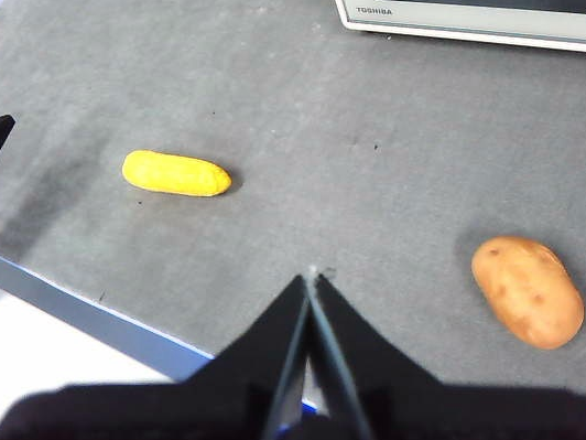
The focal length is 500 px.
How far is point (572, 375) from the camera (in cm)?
37.6
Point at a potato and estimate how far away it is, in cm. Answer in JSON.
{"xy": [527, 286], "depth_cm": 36.0}
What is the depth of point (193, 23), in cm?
70.7
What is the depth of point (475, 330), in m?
0.41
